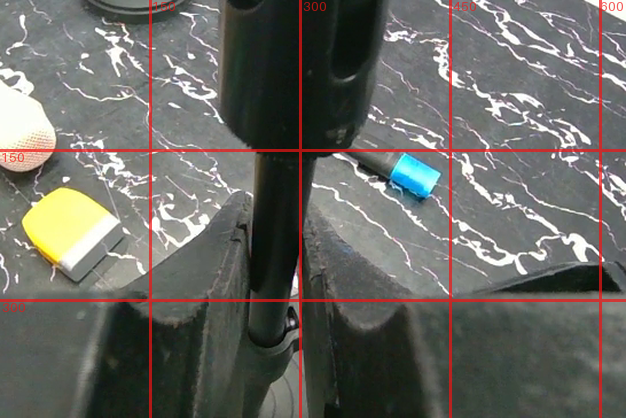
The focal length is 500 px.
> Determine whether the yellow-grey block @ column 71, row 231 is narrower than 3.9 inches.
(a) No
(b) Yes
b
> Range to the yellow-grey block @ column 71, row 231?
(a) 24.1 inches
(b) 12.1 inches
b
